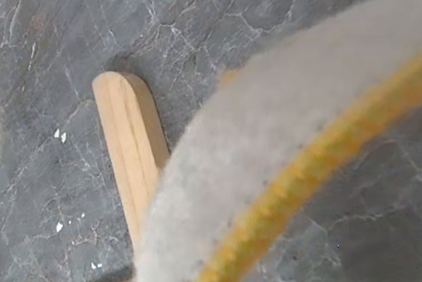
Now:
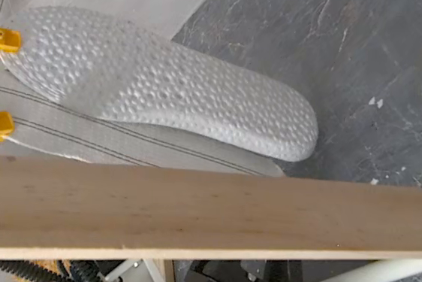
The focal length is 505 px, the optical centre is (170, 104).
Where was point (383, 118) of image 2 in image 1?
[66, 155]
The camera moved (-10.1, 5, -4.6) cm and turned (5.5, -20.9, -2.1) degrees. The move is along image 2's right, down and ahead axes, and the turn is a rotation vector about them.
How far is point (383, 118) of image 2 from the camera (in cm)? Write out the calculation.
In image 1: (66, 155)
Lens distortion: small
Without the rotation = (66, 155) rotated by (-5.5, 20.9, 2.1) degrees = (250, 204)
Disparity in x = 250 - 383 = -133 px
Pixels from centre = 250 - 170 = 80 px
Depth = (focal length · move right - pixels from centre · move ahead) / disparity = (505 · (-10.1) - 80 · (-4.6)) / (-133) = (-5100.5 - (-368)) / (-133) = -4732.5 / (-133) = 35.6 cm
